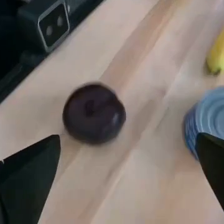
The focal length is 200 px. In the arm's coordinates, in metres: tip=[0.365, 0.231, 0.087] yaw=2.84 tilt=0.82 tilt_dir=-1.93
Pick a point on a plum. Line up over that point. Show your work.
Plum: at (94, 114)
Spot straight below the gripper: (119, 173)
Gap right in the image ≈ -0.024 m
Gap up in the image ≈ 0.039 m
Image right, in the arm's axes = (cos(yaw), sin(yaw)) = (cos(2.84), sin(2.84)) = (-0.955, 0.297)
Image up, in the arm's axes = (-sin(yaw), cos(yaw)) = (-0.297, -0.955)
Move = gap right × image right + gap up × image up = -0.024 × (-0.955, 0.297) + 0.039 × (-0.297, -0.955) = (0.011, -0.044) m
New position = tip + move = (0.365, 0.231) + (0.011, -0.044) = (0.376, 0.187) m
Distance to move = √(0.011² + (-0.044)²) = 0.045 m
Lined up to begin with (within 0.02 m)? 0.045 ≥ 0.02, so no
